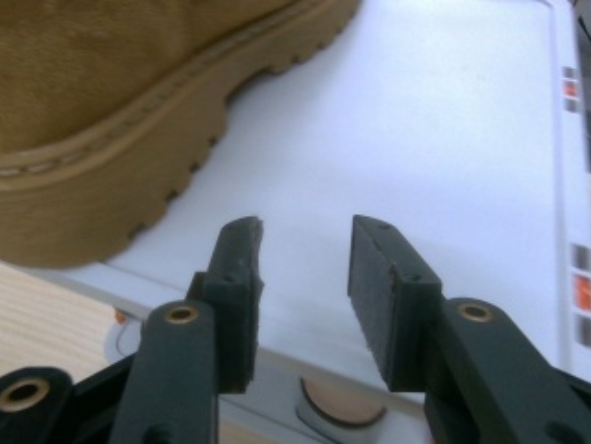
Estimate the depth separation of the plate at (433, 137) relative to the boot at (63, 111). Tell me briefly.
7.7 centimetres farther.
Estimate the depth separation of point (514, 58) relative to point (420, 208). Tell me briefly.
5.2 centimetres farther.
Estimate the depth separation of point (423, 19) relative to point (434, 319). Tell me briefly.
16.8 centimetres farther.
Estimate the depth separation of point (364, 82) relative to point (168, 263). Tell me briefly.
7.2 centimetres farther.
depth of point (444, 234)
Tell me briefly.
It's roughly 15.5 centimetres from the lens.
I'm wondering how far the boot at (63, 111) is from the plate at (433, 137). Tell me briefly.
15.0 centimetres
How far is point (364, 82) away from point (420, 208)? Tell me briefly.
That's roughly 8.2 centimetres.
